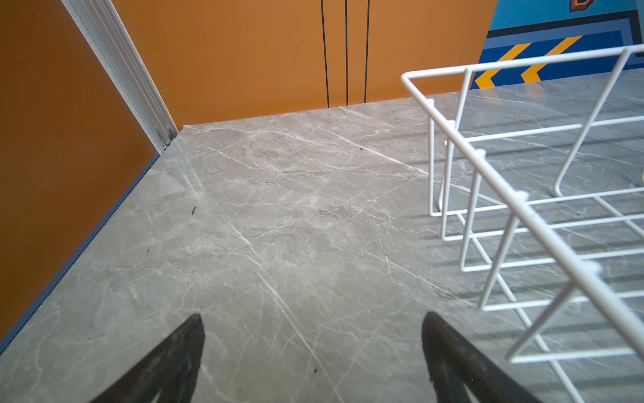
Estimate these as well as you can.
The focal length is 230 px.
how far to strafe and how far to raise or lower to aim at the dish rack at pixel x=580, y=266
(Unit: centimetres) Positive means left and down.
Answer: [-6.9, -4.7]
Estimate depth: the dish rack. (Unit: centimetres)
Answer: 5.8
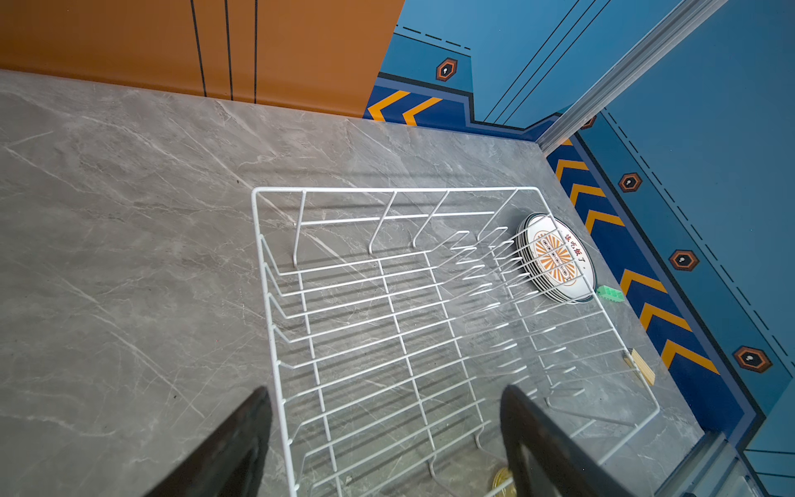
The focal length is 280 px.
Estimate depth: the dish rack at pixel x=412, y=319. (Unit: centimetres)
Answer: 40.1
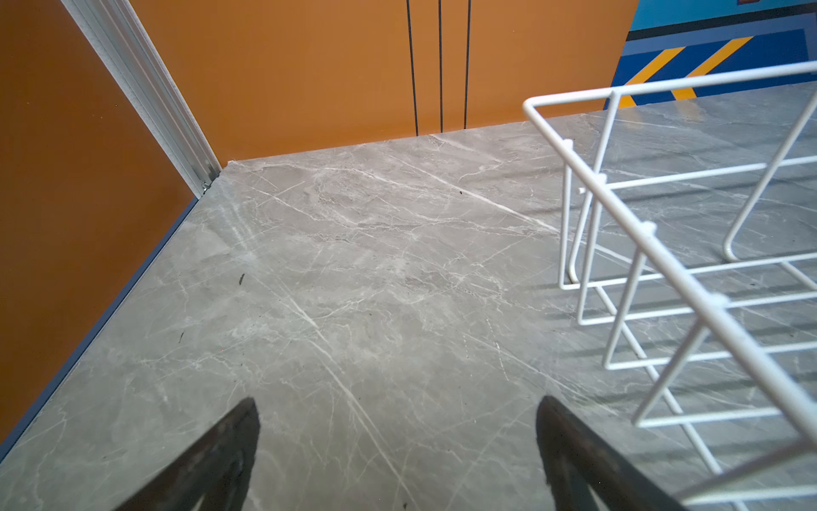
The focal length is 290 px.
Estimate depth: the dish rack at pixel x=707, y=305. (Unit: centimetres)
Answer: 6.3
